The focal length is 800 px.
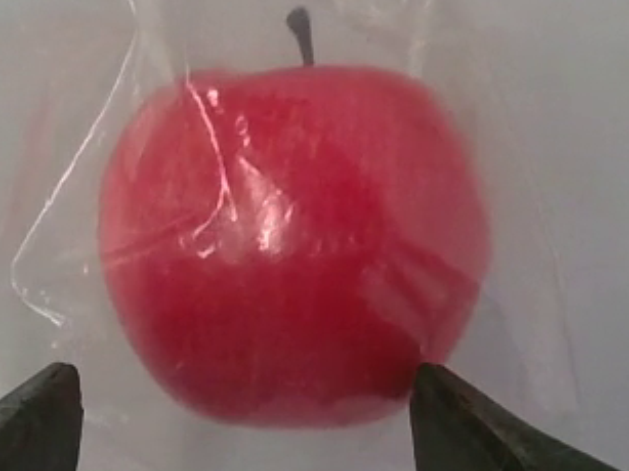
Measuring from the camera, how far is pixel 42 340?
190 mm

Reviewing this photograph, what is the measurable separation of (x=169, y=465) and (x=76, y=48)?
10.7 centimetres

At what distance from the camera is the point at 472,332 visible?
23.0 cm

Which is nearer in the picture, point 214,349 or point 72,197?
point 214,349

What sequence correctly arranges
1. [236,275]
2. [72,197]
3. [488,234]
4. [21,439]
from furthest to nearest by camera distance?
1. [488,234]
2. [72,197]
3. [236,275]
4. [21,439]

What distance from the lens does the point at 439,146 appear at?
0.511ft

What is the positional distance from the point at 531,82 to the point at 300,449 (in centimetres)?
12.0

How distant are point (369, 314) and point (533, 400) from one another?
0.395ft

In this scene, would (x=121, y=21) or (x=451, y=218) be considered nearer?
(x=451, y=218)

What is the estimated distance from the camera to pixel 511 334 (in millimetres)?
234

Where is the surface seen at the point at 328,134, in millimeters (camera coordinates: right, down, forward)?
(2, -18, 142)

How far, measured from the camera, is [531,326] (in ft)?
0.78

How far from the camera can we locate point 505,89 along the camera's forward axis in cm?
22.7

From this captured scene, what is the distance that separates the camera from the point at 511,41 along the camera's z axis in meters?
0.23

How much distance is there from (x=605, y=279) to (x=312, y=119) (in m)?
0.14

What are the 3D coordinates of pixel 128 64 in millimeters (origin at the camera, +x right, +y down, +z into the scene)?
(-45, -41, 193)

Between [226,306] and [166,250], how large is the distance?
1.5 cm

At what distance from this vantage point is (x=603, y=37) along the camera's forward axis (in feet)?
0.77

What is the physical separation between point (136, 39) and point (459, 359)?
0.12 meters

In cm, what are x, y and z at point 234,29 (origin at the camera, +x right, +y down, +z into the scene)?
(-2.0, -5.1, 20.1)

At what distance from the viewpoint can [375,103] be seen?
0.493 ft

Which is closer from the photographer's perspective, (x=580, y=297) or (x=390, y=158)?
(x=390, y=158)

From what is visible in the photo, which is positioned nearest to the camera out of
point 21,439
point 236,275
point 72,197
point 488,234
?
point 21,439
